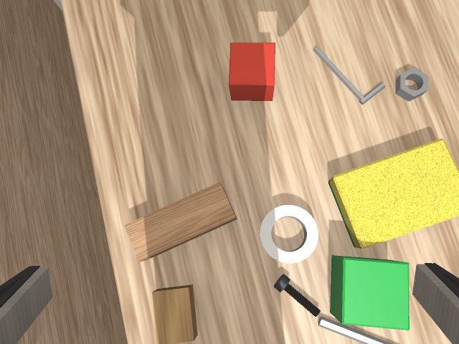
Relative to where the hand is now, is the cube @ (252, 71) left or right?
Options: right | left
right
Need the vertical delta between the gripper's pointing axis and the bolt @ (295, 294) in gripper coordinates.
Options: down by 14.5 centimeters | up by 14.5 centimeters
down by 14.5 centimeters
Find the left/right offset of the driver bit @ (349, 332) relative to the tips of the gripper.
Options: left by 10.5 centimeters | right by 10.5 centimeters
right by 10.5 centimeters
